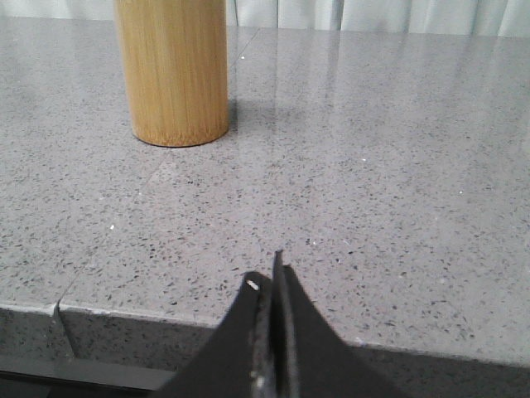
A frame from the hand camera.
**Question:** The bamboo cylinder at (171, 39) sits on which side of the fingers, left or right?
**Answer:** left

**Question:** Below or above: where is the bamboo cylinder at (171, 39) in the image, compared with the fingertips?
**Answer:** above

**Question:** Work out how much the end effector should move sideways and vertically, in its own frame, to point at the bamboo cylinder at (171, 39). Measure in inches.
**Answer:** 2.6 inches left and 2.7 inches up

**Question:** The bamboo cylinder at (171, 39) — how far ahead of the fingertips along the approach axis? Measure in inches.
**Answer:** about 7.8 inches

